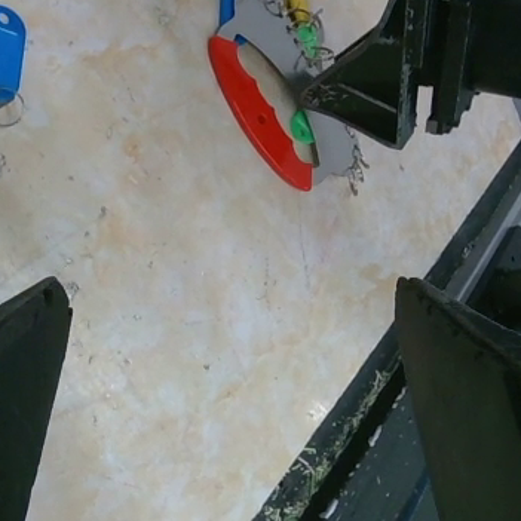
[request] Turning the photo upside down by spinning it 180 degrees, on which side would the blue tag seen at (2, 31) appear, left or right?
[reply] right
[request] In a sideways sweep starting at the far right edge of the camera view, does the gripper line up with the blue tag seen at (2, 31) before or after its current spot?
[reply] after
